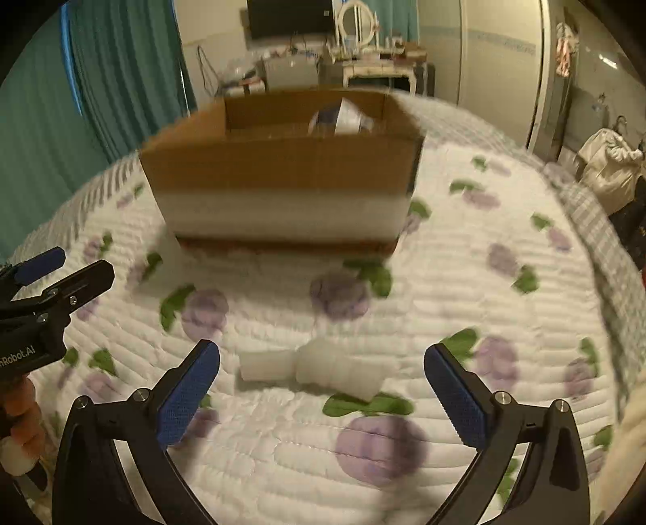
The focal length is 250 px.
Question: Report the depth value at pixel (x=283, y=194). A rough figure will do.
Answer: It's 17 cm away.

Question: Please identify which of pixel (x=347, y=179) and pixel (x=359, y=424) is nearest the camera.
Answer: Pixel (x=359, y=424), by the look of it.

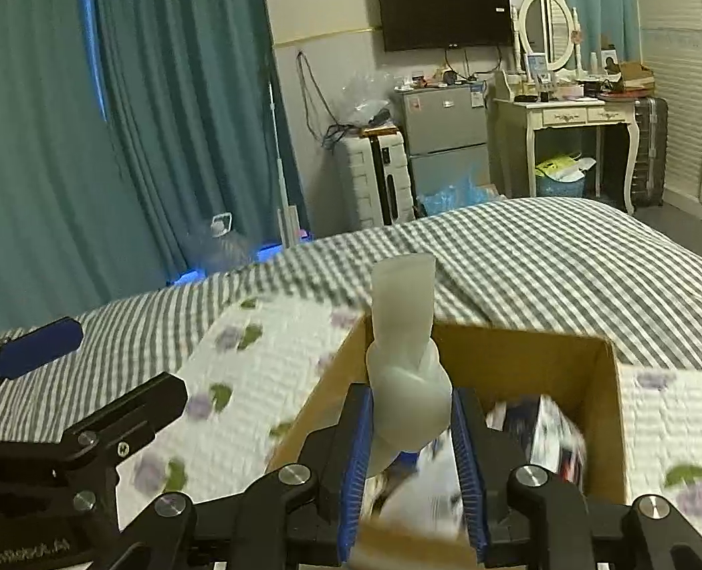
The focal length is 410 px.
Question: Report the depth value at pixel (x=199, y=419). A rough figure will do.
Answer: It's 43 cm away.

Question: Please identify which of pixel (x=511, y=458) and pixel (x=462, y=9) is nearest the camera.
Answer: Pixel (x=511, y=458), by the look of it.

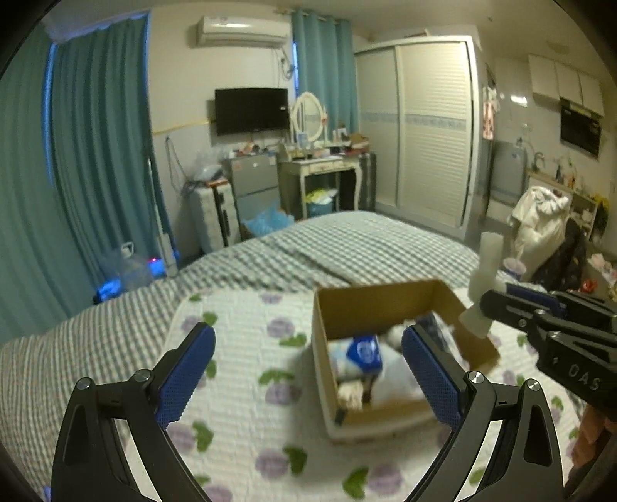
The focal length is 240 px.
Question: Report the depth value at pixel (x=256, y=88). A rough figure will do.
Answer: It's 172 cm away.

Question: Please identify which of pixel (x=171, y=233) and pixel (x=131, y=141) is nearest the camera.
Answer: Pixel (x=131, y=141), by the look of it.

